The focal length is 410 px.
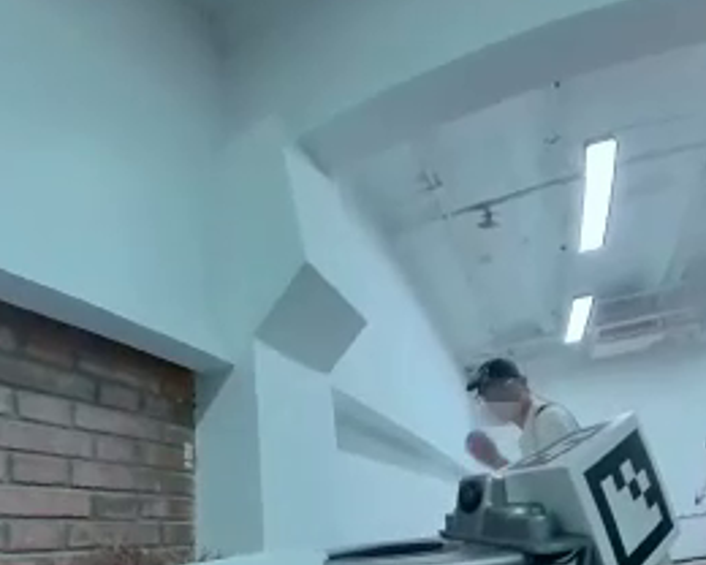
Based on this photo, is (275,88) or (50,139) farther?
(275,88)

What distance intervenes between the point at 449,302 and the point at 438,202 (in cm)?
131.2

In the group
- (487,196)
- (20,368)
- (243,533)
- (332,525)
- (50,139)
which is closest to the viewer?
(20,368)

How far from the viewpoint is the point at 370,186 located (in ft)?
9.284

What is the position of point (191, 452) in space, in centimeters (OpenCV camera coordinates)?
(-36.7, 39.7, 87.7)

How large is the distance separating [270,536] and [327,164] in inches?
45.05

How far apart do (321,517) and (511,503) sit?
0.928 metres

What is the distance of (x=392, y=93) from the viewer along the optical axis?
4.206 feet

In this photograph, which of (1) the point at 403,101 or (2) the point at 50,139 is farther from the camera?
(1) the point at 403,101

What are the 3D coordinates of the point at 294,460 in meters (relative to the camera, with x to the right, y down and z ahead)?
(-0.121, 0.423, 0.949)

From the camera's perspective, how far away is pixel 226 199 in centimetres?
117.1

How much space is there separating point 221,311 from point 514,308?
12.803ft

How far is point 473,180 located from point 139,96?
2329mm

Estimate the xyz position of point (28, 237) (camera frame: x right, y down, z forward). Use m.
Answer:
(-0.492, -0.111, 0.541)

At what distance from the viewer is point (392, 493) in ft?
7.480

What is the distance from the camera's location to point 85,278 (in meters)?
0.623

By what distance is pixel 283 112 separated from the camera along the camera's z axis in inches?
54.66

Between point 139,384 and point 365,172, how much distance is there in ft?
7.187

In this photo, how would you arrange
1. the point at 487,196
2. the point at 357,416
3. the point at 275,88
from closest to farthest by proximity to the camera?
the point at 275,88 → the point at 357,416 → the point at 487,196

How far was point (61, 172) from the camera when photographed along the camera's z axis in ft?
2.187

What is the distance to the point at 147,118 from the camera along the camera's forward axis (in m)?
1.024

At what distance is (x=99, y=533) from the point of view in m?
0.549
